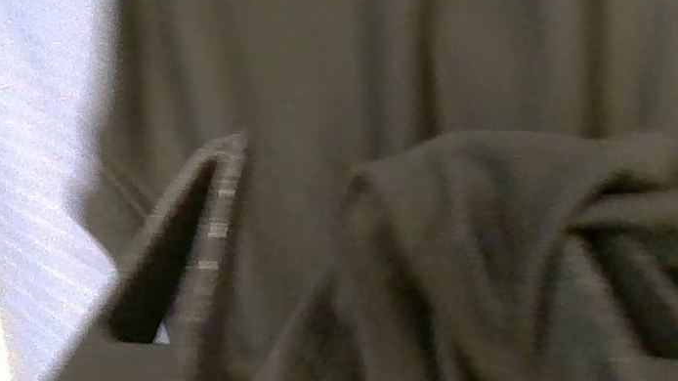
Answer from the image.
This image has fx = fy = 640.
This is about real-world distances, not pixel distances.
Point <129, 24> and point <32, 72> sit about 5 centimeters from each other.
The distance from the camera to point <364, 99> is 13 centimeters.
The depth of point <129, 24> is 19 centimeters.
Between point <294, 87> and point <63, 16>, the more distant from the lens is point <63, 16>.
